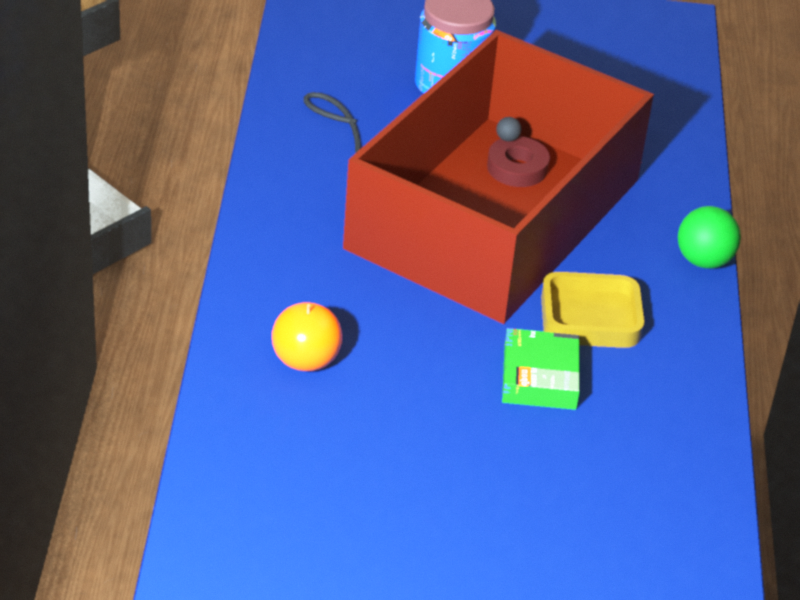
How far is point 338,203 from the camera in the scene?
7.247 ft

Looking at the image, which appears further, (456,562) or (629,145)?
(629,145)

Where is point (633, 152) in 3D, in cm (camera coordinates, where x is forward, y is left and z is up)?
(221.8, -25.7, 16.2)

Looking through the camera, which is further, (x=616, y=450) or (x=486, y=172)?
(x=486, y=172)

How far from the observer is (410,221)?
2.07 metres

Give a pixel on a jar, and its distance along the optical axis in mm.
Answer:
(450, 36), 2297 mm

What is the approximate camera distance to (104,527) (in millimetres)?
2840

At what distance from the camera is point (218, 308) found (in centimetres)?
206.8

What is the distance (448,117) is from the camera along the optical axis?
7.334ft

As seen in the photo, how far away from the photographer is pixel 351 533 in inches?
72.86

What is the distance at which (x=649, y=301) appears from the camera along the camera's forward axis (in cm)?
212.2

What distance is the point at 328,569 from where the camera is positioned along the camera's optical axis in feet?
5.96

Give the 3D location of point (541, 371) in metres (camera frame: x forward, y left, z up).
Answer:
(1.990, -0.140, -0.071)

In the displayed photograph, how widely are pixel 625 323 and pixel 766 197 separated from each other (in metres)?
1.49

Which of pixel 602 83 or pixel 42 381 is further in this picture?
pixel 42 381

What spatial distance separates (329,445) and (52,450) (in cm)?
92.4

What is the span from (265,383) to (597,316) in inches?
14.14

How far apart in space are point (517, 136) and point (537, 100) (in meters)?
0.05
